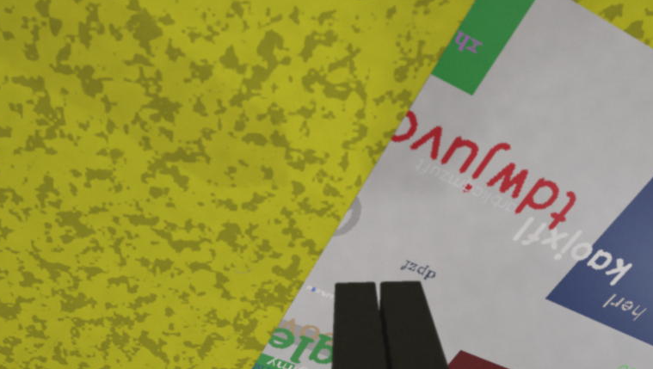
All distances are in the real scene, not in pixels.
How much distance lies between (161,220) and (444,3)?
0.306 feet

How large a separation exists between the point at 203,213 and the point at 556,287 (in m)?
0.107

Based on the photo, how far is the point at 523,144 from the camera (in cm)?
13.7

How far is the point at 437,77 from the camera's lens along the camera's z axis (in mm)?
129

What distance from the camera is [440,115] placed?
5.24 inches

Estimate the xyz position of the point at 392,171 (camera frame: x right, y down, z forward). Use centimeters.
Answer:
(1.8, -0.3, 14.0)

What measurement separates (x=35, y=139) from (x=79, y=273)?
0.043 meters

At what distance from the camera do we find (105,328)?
0.542ft

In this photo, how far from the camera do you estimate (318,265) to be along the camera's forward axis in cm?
15.4

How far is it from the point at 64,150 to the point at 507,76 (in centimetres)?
11.4

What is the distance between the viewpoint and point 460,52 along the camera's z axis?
0.126m

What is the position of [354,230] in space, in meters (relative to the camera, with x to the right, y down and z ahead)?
(0.008, 0.013, 0.149)

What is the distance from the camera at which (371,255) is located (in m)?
0.153

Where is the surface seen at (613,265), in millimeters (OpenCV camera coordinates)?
(85, 24, 155)

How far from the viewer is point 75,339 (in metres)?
0.167

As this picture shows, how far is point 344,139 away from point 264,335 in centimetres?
7.2

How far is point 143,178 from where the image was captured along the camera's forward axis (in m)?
0.141

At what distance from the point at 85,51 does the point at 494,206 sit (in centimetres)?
11.2
